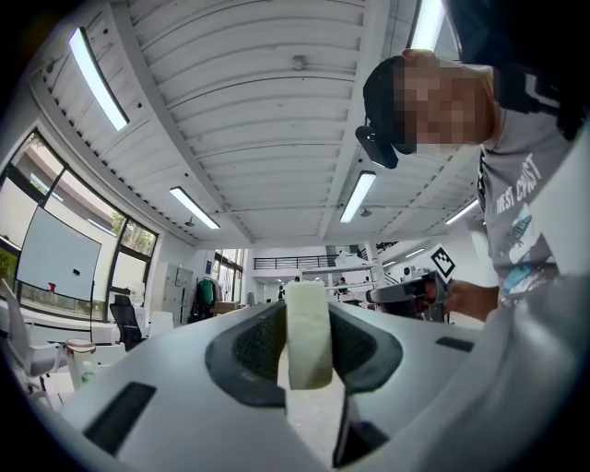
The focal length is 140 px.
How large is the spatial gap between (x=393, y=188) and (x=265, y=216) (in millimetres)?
2538

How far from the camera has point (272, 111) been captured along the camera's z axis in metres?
1.103

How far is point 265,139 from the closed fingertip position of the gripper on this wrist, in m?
1.766

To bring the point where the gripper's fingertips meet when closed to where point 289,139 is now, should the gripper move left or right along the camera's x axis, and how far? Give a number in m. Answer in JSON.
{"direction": "left", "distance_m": 0.114}

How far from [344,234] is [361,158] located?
252.5 centimetres

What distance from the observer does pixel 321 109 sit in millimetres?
1103

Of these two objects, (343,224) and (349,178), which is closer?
(349,178)

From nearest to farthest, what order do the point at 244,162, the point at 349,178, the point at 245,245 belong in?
the point at 244,162 < the point at 349,178 < the point at 245,245

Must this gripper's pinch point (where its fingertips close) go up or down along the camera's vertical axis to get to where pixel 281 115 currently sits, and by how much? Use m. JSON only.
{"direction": "up", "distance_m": 1.277}

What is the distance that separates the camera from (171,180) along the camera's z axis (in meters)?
1.683

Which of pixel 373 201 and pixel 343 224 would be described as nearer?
pixel 373 201

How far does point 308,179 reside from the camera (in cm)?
201.0

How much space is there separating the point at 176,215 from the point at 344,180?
348.4 cm

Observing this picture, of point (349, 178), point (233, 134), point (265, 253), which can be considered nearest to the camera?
point (233, 134)

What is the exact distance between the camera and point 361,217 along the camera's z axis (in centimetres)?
312.3

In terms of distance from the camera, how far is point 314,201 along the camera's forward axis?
251.0 cm

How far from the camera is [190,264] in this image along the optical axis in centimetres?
355.9

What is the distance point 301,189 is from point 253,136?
3.555ft

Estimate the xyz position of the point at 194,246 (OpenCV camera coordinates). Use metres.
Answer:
(-3.214, 0.324, 3.781)

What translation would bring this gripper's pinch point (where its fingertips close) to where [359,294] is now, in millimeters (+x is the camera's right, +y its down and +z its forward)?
(1484, 1361, 2979)

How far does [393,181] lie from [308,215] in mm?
1746

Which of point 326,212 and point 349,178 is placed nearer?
point 349,178

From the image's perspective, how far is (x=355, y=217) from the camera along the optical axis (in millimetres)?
3105

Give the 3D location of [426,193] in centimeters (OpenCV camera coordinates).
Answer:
(250.6, -84.6, 211.0)

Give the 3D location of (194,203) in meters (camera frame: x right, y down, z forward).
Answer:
(-1.525, -0.483, 1.747)

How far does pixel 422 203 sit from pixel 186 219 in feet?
17.171

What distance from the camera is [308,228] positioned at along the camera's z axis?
3.515 meters
